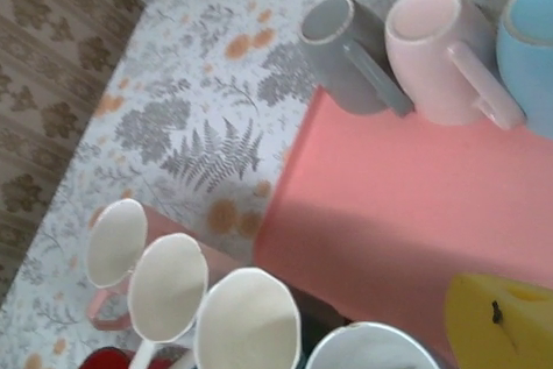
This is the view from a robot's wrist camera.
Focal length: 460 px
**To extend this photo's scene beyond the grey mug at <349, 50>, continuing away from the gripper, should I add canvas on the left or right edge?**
Right.

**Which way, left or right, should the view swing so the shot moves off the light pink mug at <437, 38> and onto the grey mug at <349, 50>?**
Left.

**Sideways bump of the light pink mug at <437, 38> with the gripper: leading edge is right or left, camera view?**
Right.

